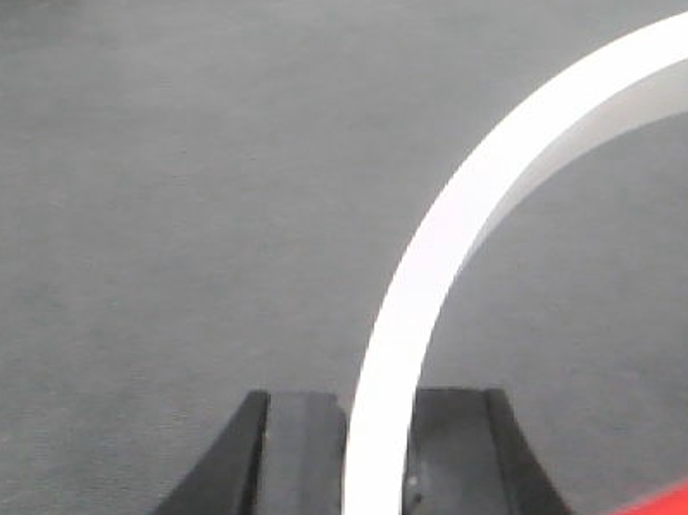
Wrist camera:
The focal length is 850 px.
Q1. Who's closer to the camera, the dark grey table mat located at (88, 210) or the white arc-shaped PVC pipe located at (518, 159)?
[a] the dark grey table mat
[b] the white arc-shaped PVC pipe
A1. b

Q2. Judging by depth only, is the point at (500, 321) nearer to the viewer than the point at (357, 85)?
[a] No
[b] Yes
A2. b

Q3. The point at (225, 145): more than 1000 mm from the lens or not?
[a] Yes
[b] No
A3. b

